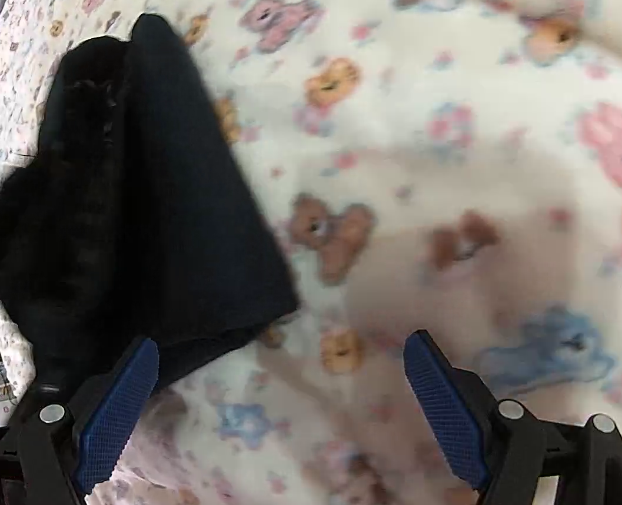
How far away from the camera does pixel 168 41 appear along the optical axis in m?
0.17

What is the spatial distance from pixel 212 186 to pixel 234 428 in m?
0.14

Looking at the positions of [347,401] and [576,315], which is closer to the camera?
[576,315]

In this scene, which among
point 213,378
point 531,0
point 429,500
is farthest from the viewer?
point 213,378

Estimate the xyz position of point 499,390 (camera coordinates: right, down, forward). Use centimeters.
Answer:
(6.7, 4.9, 10.9)

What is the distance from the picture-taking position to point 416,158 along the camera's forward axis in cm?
11.7

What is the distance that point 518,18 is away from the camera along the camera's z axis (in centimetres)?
8.7

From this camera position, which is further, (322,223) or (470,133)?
(322,223)

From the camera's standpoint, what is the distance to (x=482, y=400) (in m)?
0.08

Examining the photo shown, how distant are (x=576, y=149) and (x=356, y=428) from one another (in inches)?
5.44

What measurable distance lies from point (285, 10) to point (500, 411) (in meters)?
0.17

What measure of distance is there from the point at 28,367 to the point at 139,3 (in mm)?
691

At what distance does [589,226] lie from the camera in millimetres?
89

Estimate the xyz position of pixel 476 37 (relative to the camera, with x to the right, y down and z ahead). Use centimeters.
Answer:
(5.8, -7.1, 9.8)

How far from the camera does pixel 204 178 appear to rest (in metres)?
0.16

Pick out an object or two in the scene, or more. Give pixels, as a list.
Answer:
- pants [142,211]

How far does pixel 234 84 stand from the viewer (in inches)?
6.30

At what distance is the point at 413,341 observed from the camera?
10.8cm
